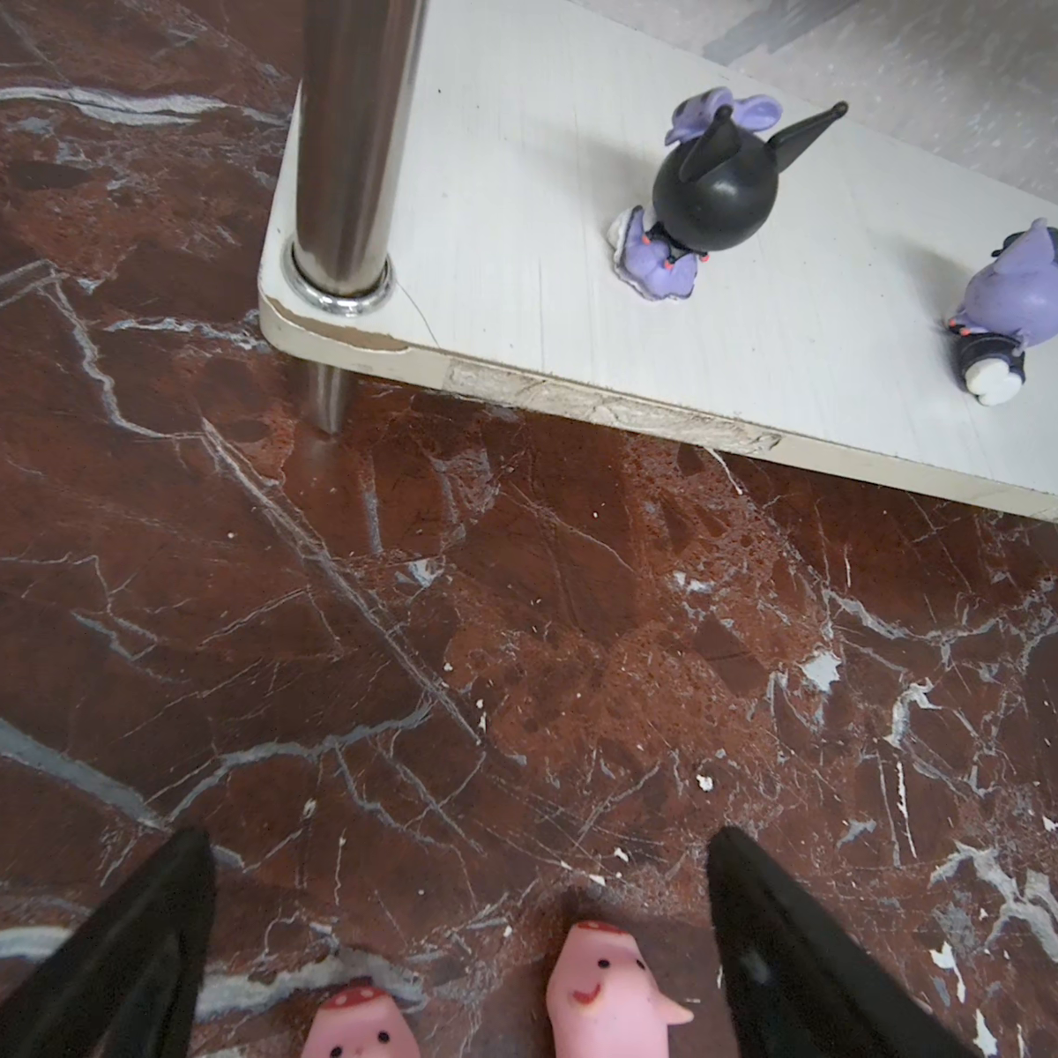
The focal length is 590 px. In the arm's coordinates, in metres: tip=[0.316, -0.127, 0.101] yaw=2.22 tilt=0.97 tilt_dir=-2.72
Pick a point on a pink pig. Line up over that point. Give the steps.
Pink pig: at (614, 1016)
Spot straight below the gripper: (367, 853)
Gap right in the image ≈ 0.062 m
Gap up in the image ≈ -0.036 m
Image right, in the arm's axes = (cos(yaw), sin(yaw)) = (cos(2.22), sin(2.22)) = (-0.605, 0.797)
Image up, in the arm's axes = (-sin(yaw), cos(yaw)) = (-0.797, -0.605)
Move = gap right × image right + gap up × image up = 0.062 × (-0.605, 0.797) + (-0.036) × (-0.797, -0.605) = (-0.009, 0.071) m
Target = tip + move = (0.316, -0.127) + (-0.009, 0.071) = (0.307, -0.056) m
Length of the move = √((-0.009)² + 0.071²) = 0.072 m
Already lined up (within 0.02 m)? 0.072 ≥ 0.02, so no
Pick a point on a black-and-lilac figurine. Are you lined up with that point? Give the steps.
Black-and-lilac figurine: at (714, 185)
Spot straight below the gripper: (367, 853)
Gap right in the image ≈ 0.068 m
Gap up in the image ≈ 0.158 m
Image right, in the arm's axes = (cos(yaw), sin(yaw)) = (cos(2.22), sin(2.22)) = (-0.605, 0.797)
Image up, in the arm's axes = (-sin(yaw), cos(yaw)) = (-0.797, -0.605)
Move = gap right × image right + gap up × image up = 0.068 × (-0.605, 0.797) + 0.158 × (-0.797, -0.605) = (-0.167, -0.041) m
Target = tip + move = (0.316, -0.127) + (-0.167, -0.041) = (0.149, -0.168) m
Length of the move = √((-0.167)² + (-0.041)²) = 0.172 m
Lined up (within 0.02 m)? 0.172 ≥ 0.02, so no
